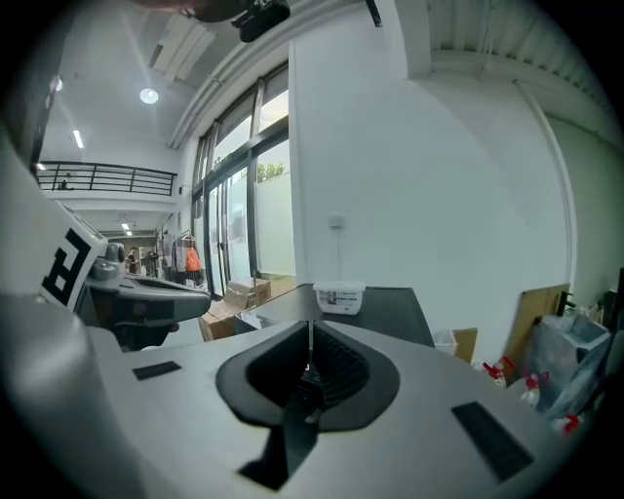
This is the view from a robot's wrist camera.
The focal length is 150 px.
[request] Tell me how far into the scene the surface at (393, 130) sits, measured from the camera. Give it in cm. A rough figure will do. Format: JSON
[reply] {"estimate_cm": 80}
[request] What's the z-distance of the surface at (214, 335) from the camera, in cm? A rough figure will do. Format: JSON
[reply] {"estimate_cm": 104}
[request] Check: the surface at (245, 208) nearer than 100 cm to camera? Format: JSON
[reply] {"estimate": false}
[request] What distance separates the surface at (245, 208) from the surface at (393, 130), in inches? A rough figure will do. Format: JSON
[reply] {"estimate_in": 82}
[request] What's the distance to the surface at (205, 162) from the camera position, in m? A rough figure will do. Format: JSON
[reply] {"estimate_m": 2.99}
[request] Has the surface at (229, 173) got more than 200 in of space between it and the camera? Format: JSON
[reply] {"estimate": false}
